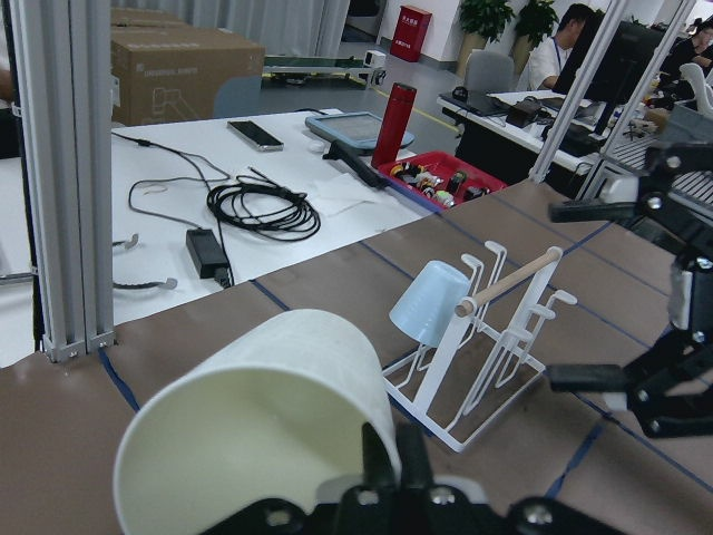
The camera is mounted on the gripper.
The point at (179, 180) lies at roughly 109cm from the camera.
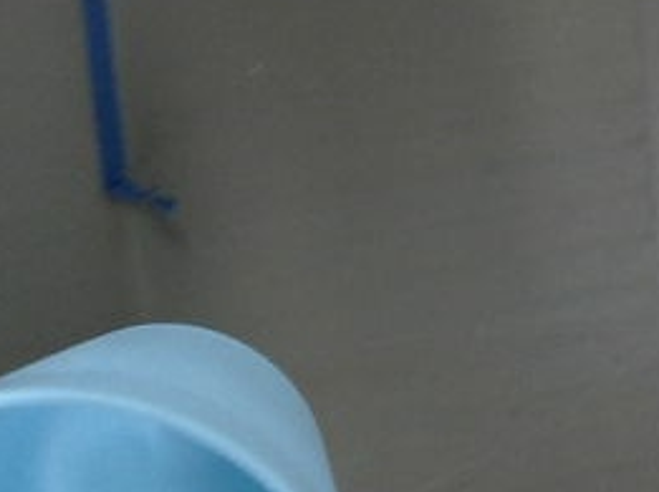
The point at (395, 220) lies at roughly 49cm from the camera.
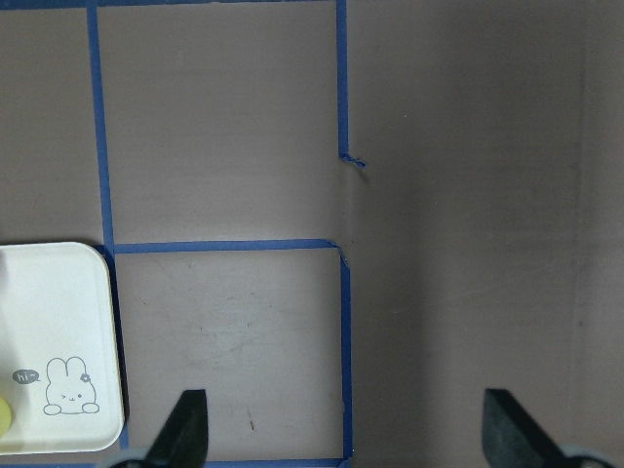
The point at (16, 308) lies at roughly 46cm from the camera.
